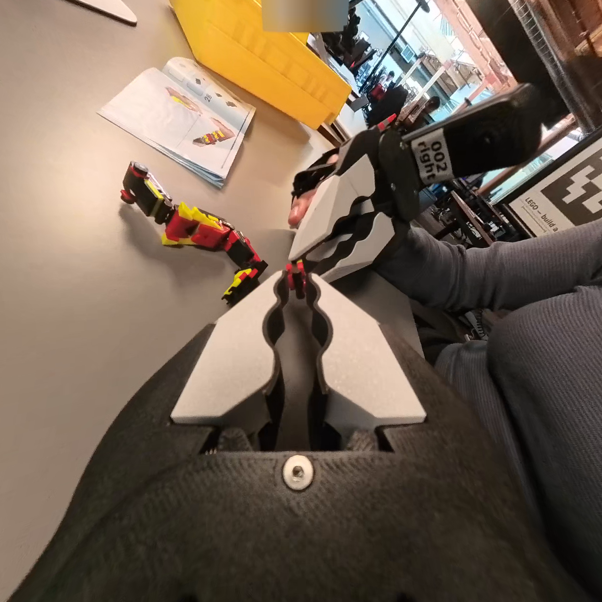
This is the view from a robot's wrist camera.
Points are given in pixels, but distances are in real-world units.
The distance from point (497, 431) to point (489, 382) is 0.061 meters.
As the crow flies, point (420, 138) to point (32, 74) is 0.291 meters.
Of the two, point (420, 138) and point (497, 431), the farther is point (497, 431).
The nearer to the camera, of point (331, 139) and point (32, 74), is point (32, 74).
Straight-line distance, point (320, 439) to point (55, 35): 0.390 meters.
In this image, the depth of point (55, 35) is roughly 0.216 meters.
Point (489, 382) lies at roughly 0.326 meters from the camera.
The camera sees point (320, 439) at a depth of 0.163 meters.
